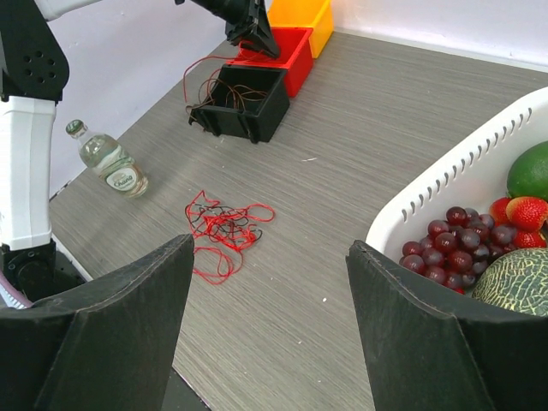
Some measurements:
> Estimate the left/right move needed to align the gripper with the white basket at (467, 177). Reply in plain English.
20.5cm right to line up with the white basket.
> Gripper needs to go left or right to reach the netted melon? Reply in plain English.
Right, I think.
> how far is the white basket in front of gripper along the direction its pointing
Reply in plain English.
16.7cm from the fingertips.
